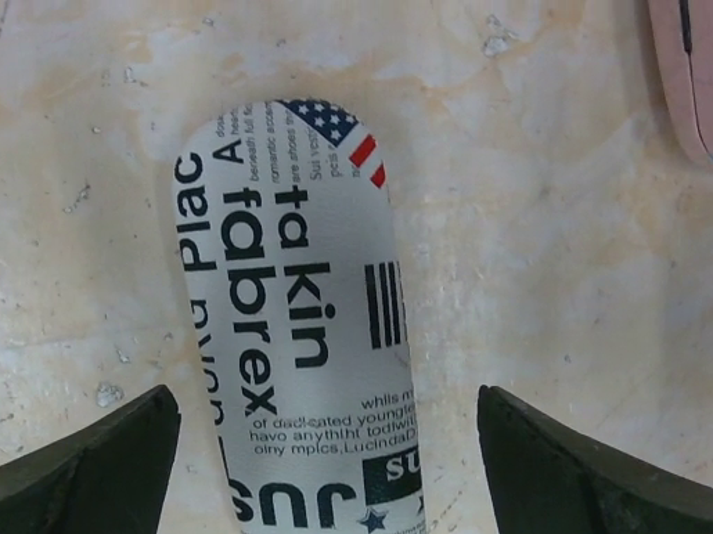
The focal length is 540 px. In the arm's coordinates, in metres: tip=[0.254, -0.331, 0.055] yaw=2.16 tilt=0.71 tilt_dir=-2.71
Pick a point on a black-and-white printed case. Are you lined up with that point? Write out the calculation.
Black-and-white printed case: pixel (298, 346)
Where the gripper would land if lowered vertically: (326, 399)
Gap right in the picture ≈ -0.008 m
Gap up in the picture ≈ 0.015 m
Picture right, in the arm's axes = (cos(yaw), sin(yaw)) = (cos(2.16), sin(2.16)) = (-0.556, 0.831)
Picture up, in the arm's axes = (-sin(yaw), cos(yaw)) = (-0.831, -0.556)
Move = gap right * picture right + gap up * picture up = -0.008 * (-0.556, 0.831) + 0.015 * (-0.831, -0.556) = (-0.008, -0.015) m
Goal = tip + move = (0.254, -0.331) + (-0.008, -0.015) = (0.246, -0.346) m
Length of the move = sqrt((-0.008)^2 + (-0.015)^2) = 0.017 m
Lined up (within 0.02 m)? 0.017 < 0.02, so yes
